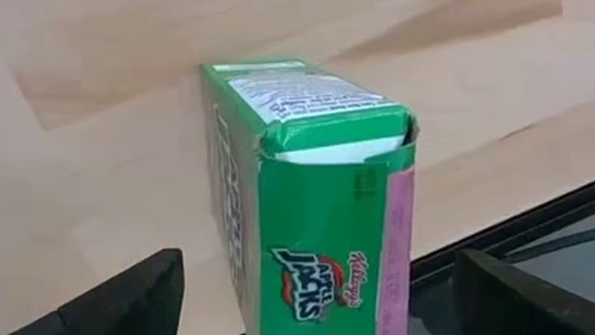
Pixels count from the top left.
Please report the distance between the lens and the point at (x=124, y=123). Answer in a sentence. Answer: The estimated depth of the point at (x=124, y=123) from the camera is 21.9 cm.
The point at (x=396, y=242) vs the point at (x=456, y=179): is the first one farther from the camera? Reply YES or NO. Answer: NO.
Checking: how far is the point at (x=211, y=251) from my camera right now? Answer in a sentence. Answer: The distance between the lens and the point at (x=211, y=251) is 25.1 cm.
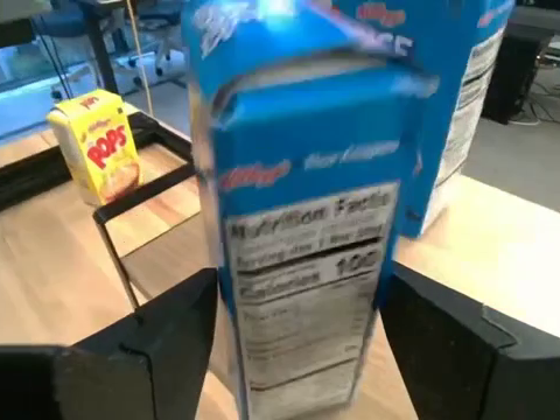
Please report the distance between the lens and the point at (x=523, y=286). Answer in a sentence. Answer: The estimated depth of the point at (x=523, y=286) from the camera is 18.1 cm.
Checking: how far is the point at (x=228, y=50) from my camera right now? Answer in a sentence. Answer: The distance between the lens and the point at (x=228, y=50) is 6.9 cm.
